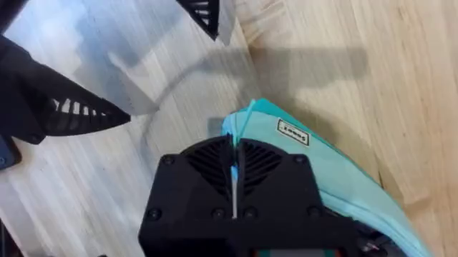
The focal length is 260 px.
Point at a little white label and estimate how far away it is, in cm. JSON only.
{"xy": [288, 129], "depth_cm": 22.6}
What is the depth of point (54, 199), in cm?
32.2
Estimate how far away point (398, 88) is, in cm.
26.4
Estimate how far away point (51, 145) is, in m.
0.305
